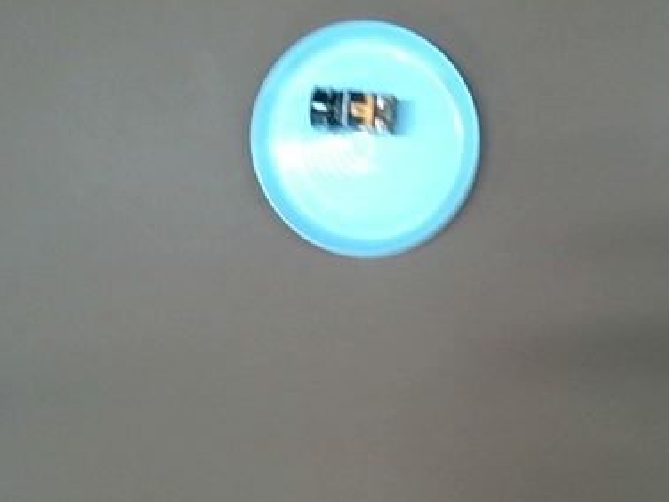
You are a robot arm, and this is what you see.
Operator: Does the blue plate at (358,193) measure less than 10 centimeters from side to side?
Options: No | Yes
Robot: No
Operator: depth from camera for the blue plate at (358,193)
Options: 149.1 centimeters | 239.1 centimeters | 58.0 centimeters | 93.0 centimeters
Robot: 58.0 centimeters
